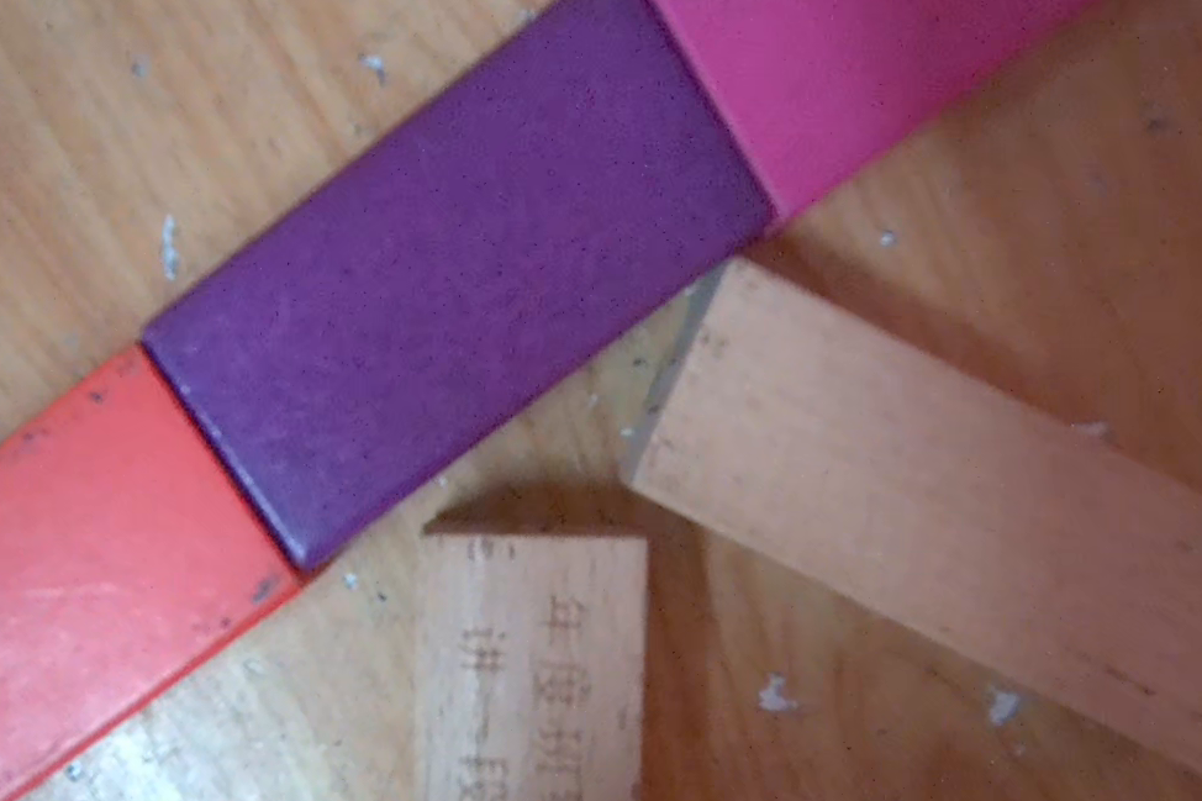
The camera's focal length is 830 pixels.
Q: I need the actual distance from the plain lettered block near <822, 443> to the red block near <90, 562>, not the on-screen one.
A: 8 centimetres
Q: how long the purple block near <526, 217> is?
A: 6 centimetres
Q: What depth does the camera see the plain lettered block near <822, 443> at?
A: 9 centimetres
